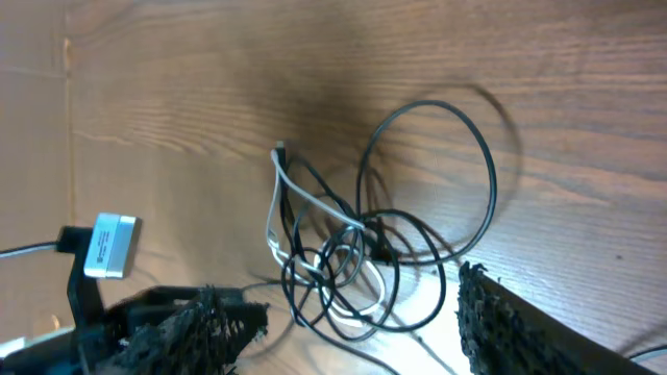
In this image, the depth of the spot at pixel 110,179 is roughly 0.668 meters.
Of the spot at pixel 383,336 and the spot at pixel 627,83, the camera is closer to the spot at pixel 627,83.
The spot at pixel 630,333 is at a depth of 0.233 meters.
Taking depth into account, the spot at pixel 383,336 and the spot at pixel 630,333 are 0.198 meters apart.
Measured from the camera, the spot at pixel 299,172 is 0.390 meters away.
